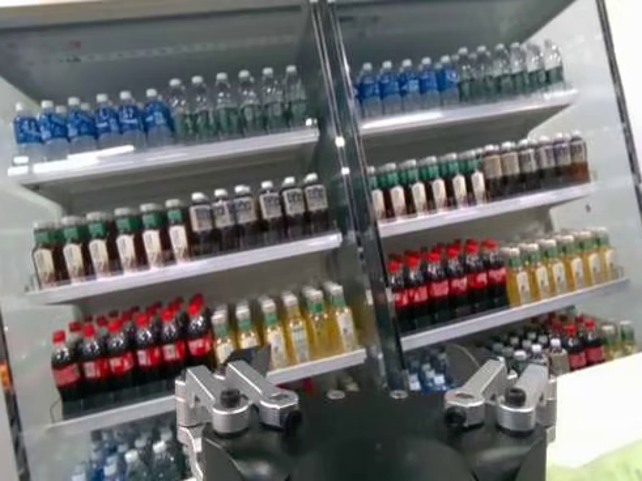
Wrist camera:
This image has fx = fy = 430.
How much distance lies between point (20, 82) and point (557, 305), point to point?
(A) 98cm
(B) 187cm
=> (B) 187cm
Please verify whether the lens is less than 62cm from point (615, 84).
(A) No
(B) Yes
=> (A) No
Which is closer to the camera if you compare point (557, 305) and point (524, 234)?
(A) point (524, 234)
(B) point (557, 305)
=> (B) point (557, 305)
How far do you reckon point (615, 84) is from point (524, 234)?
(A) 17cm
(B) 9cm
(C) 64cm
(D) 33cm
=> (C) 64cm
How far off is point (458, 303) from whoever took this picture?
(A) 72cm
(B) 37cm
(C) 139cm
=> (C) 139cm
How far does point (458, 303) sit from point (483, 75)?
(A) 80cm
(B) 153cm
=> (A) 80cm
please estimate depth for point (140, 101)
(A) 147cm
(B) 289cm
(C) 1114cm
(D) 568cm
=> (A) 147cm
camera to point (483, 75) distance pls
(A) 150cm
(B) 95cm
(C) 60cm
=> (A) 150cm
